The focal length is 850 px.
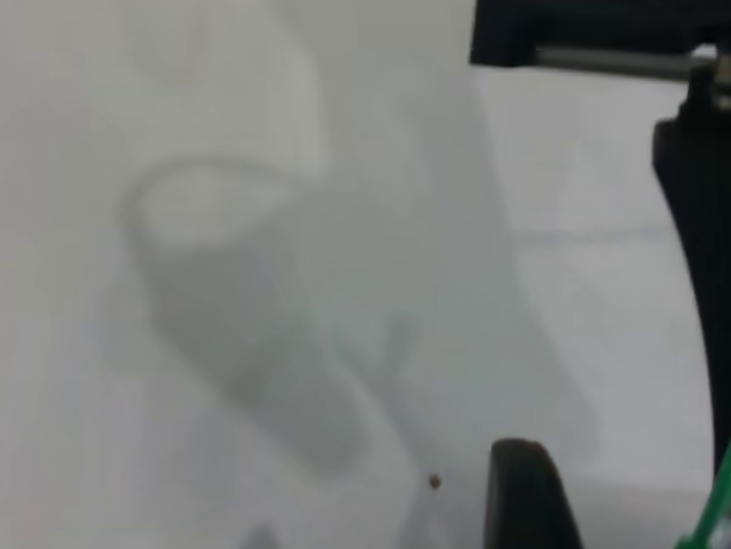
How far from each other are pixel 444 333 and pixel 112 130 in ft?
0.40

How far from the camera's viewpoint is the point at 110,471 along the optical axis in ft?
0.77

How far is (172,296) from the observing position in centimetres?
25.8

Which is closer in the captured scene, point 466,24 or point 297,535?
point 297,535

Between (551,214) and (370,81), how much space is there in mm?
79

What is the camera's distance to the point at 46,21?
0.918 ft

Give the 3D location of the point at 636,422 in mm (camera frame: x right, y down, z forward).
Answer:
(89, 49, 279)

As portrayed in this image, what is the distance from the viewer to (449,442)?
26.3cm

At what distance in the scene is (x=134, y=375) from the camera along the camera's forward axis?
247 mm

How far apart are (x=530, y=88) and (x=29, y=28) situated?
17.2 centimetres

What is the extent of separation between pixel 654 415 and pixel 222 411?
0.14 metres

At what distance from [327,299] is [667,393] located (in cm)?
11.9

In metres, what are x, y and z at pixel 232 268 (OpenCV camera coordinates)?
(-0.041, -0.002, 0.265)

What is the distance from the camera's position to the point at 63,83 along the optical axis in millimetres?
274

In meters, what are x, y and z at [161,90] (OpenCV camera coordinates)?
(-0.066, -0.060, 0.281)

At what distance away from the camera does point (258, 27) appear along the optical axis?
298mm

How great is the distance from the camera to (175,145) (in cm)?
27.5

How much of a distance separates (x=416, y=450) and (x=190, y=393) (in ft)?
0.23

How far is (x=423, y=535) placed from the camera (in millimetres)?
251

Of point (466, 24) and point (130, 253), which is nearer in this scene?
point (130, 253)
